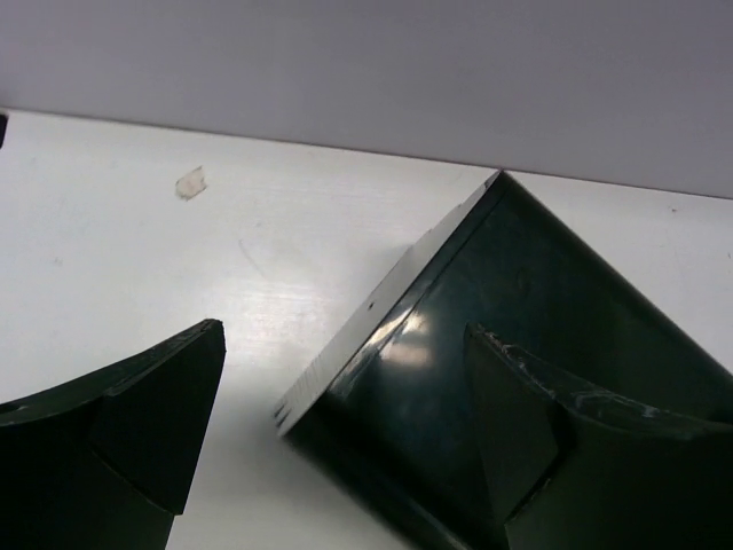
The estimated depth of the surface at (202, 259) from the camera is 38 centimetres.
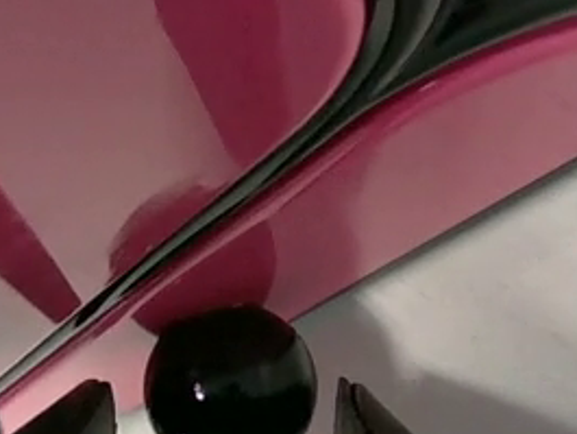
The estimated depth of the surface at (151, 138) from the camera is 8 centimetres.
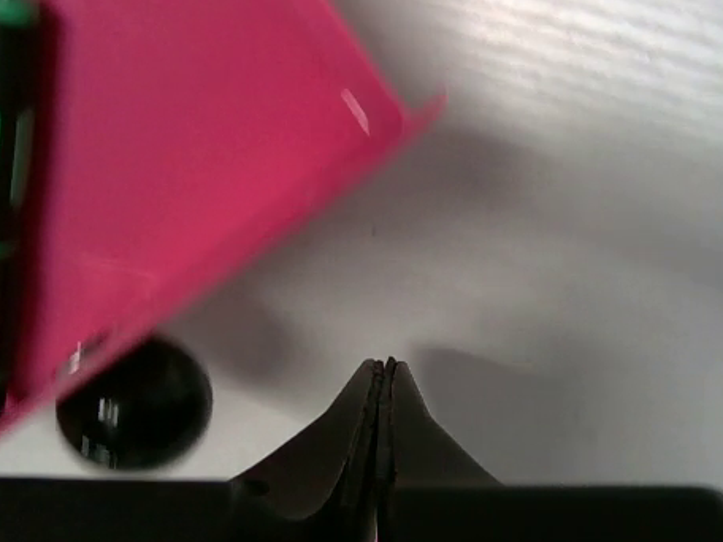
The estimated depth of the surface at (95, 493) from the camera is 3 centimetres.
